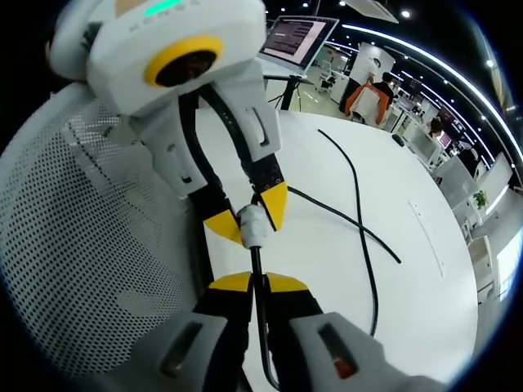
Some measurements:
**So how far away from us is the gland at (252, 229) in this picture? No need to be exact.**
Seen from the camera, the gland at (252, 229) lies at a depth of 12 centimeters.

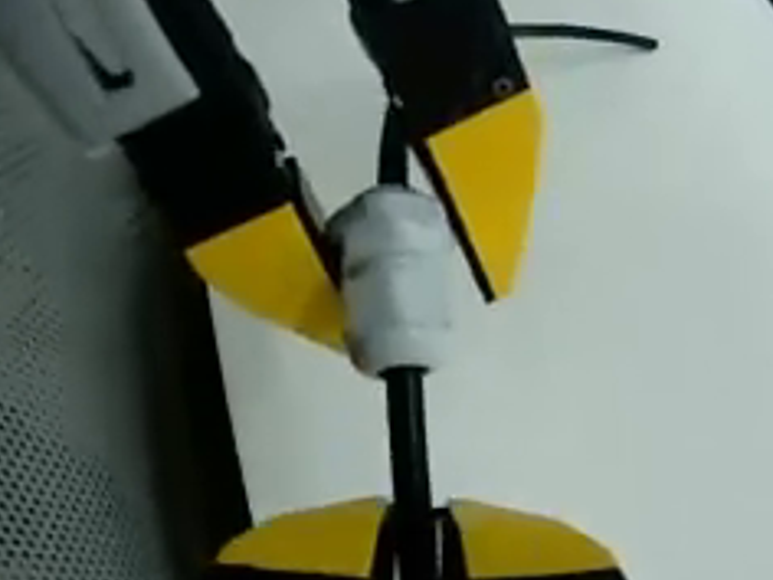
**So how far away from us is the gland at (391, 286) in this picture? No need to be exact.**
Seen from the camera, the gland at (391, 286) lies at a depth of 11 centimeters.

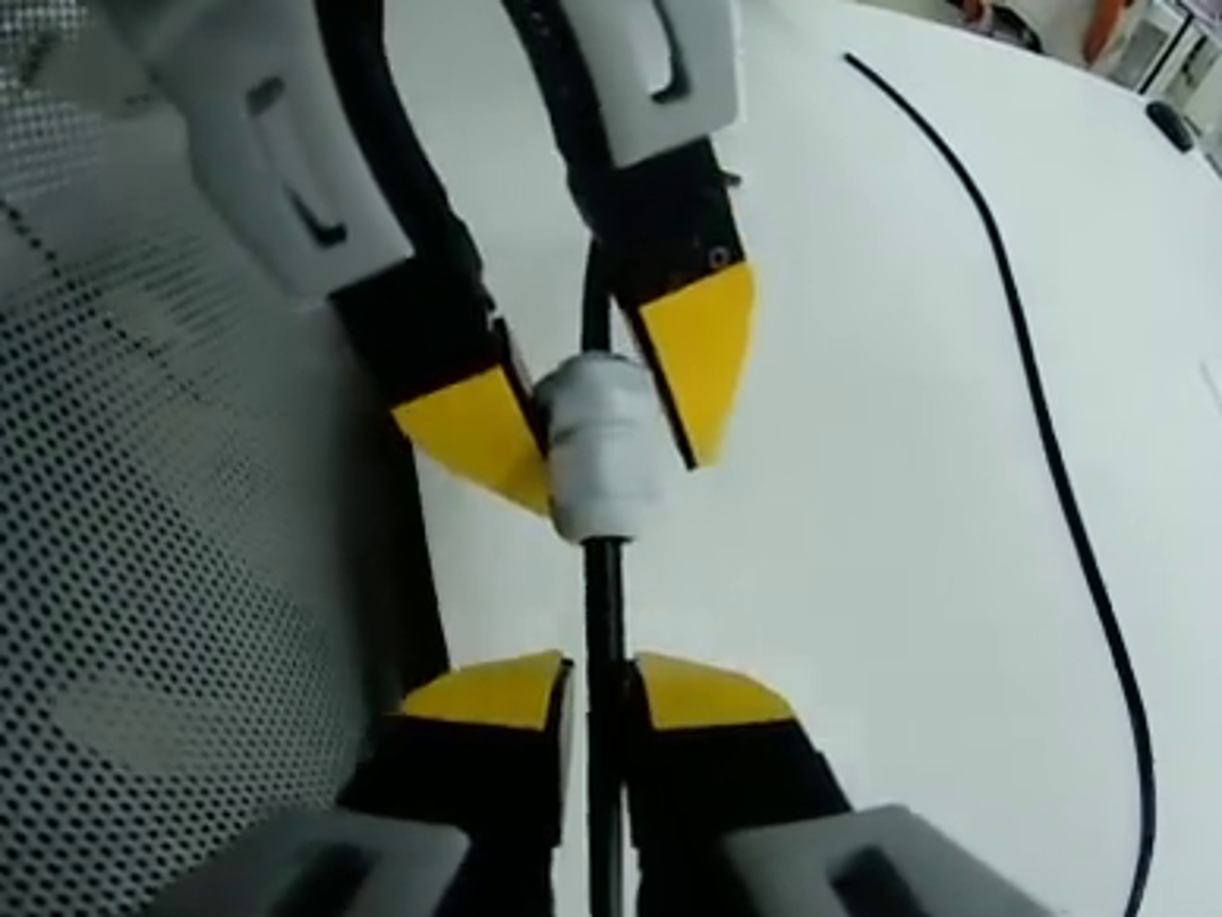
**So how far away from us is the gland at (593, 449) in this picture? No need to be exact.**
Seen from the camera, the gland at (593, 449) lies at a depth of 11 centimeters.

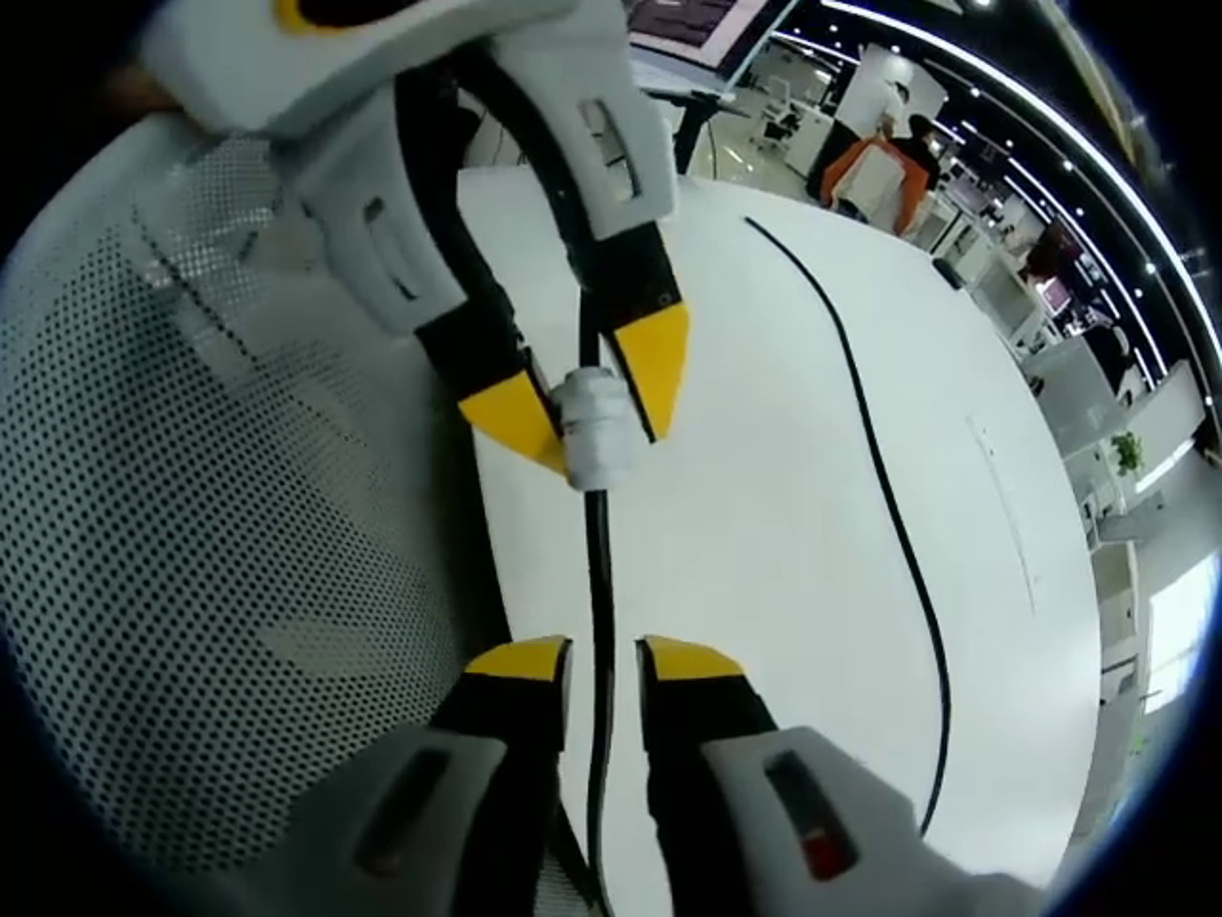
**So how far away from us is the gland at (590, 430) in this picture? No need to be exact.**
Seen from the camera, the gland at (590, 430) lies at a depth of 11 centimeters.

